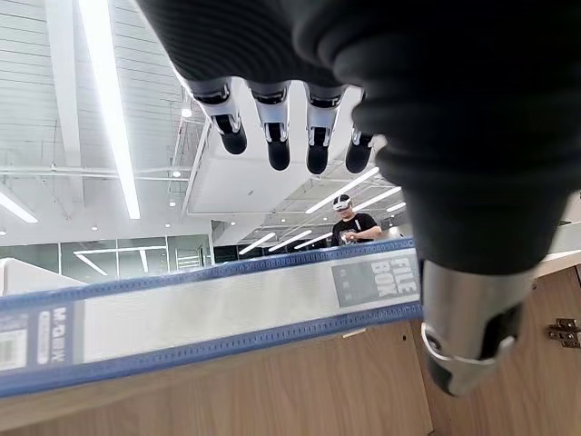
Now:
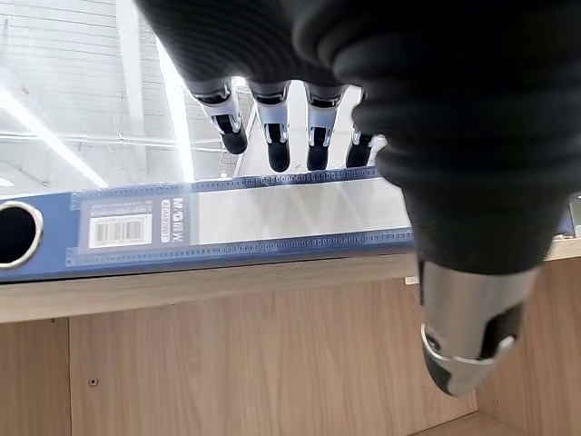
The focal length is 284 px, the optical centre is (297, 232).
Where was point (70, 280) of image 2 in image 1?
out of view
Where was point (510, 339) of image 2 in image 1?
on the gripper
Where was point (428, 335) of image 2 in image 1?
on the gripper
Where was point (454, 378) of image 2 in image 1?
on the gripper
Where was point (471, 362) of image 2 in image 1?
on the gripper
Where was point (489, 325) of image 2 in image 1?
on the gripper
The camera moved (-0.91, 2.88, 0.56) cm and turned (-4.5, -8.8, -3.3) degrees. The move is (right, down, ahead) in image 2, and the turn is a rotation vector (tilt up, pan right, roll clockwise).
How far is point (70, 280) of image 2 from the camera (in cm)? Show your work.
Match in image 1: out of view, so can't triangulate
Depth by eye ≈ 12.9 cm
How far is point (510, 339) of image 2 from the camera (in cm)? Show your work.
Match in image 1: it moves with the camera, so can't triangulate
Depth by eye ≈ 7.2 cm
